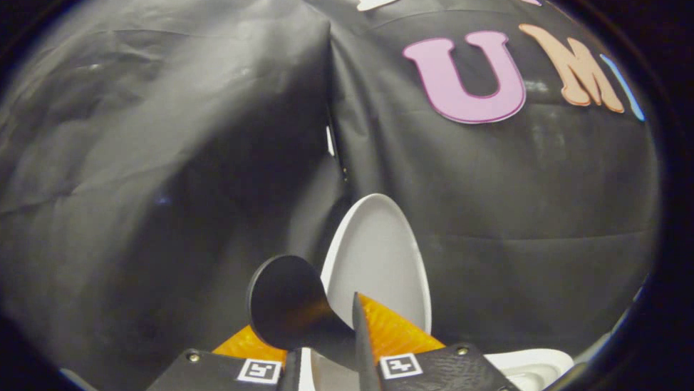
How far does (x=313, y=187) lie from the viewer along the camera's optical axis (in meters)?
0.471

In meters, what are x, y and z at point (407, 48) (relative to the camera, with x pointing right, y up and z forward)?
(0.195, 0.512, 0.555)

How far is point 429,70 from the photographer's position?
1.774ft

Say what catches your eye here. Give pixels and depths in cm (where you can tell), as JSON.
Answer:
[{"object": "white toilet lid", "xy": [380, 258]}, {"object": "black cloth wall", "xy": [149, 158], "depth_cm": 21.6}]

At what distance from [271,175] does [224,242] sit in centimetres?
15.5

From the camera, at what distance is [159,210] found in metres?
0.215

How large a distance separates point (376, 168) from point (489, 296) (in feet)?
1.623

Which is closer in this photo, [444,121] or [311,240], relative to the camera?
[311,240]

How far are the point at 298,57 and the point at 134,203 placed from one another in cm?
49.9

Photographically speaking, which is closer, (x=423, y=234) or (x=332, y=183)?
(x=332, y=183)

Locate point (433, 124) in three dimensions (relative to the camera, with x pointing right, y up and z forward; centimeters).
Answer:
(23.0, 21.5, 56.2)

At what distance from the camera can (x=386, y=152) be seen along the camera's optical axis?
612mm

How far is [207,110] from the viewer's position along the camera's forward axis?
0.942 ft

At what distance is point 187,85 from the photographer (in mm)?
274

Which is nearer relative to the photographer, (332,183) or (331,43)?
(332,183)

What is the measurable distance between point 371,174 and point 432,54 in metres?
0.454

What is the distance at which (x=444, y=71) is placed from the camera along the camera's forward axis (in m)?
0.519

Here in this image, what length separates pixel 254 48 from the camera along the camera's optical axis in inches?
14.87
